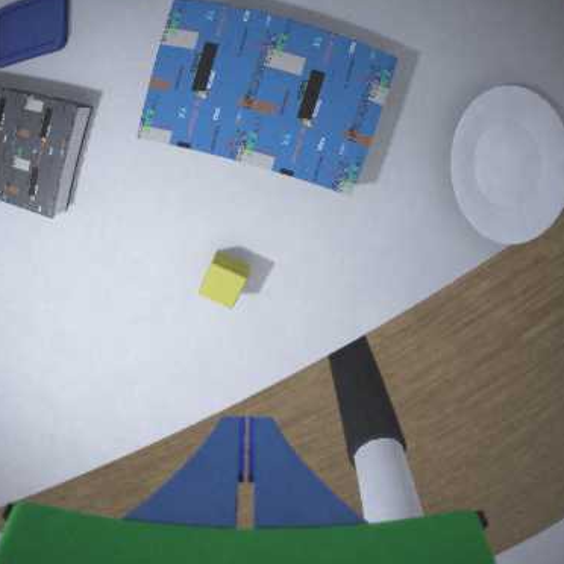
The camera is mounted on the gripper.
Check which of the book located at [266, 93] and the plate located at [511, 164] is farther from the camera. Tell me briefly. The plate is farther.
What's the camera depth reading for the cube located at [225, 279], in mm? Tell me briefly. The cube located at [225, 279] sits about 359 millimetres away.
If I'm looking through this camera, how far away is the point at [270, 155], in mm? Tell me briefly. 316 millimetres.
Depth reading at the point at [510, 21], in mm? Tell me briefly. Estimated at 286 millimetres.
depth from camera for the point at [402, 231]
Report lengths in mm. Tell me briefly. Roughly 384 millimetres from the viewpoint.
